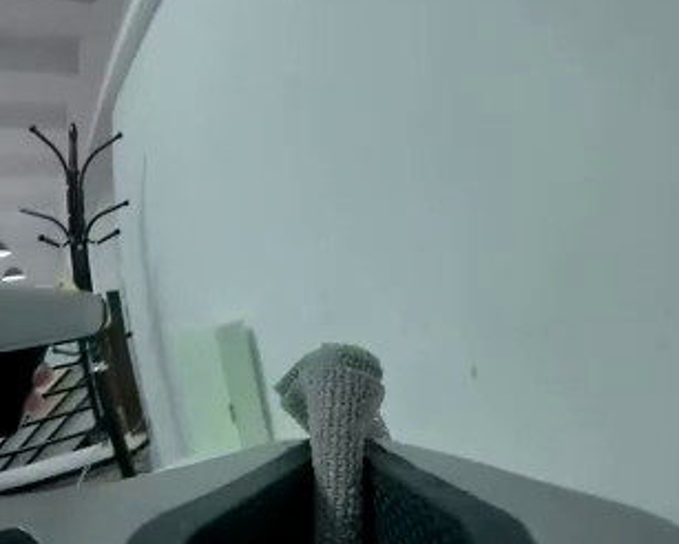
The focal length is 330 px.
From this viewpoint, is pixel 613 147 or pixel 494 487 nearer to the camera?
pixel 494 487

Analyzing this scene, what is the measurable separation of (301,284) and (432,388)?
236mm

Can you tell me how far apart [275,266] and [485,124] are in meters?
0.36

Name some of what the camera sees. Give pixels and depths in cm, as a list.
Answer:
- cloth (332,385): 10.0 cm
- black metal coat stand (76,220): 88.8 cm

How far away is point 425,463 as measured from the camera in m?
0.08

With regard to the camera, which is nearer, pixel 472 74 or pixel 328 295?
pixel 472 74

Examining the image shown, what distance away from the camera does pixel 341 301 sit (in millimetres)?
434

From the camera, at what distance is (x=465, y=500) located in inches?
2.51

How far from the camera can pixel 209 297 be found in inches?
28.61

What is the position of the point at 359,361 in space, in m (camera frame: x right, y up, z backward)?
(0.006, -0.028, -0.104)

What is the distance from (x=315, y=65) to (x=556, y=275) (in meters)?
0.40

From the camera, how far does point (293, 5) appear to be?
1.465 feet

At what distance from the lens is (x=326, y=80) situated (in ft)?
1.36

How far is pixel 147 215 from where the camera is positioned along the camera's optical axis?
1043 millimetres

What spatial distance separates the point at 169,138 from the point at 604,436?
106.8 cm

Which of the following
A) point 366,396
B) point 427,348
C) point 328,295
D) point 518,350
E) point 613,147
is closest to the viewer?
point 366,396

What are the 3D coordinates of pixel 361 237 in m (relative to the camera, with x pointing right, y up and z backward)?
(0.026, 0.041, -0.401)

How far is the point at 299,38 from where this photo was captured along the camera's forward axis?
443 millimetres
